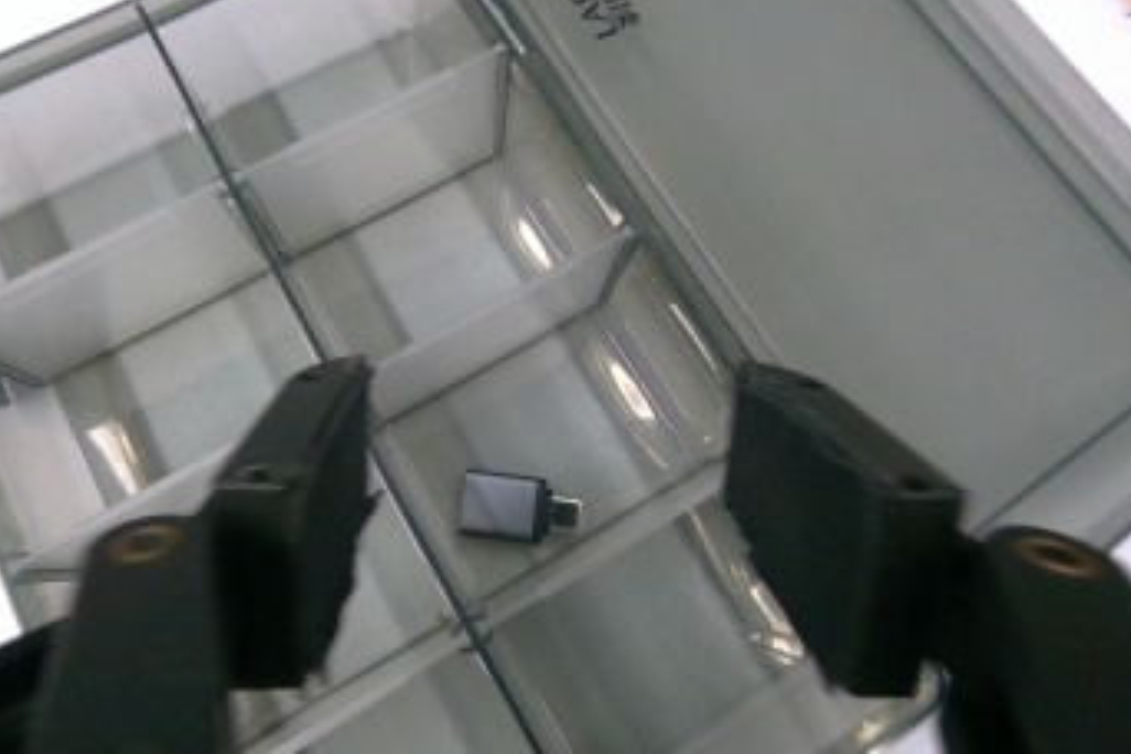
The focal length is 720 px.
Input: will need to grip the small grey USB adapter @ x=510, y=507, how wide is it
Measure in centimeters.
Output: 1.4 centimeters
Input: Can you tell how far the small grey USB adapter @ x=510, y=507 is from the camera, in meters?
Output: 0.158 meters
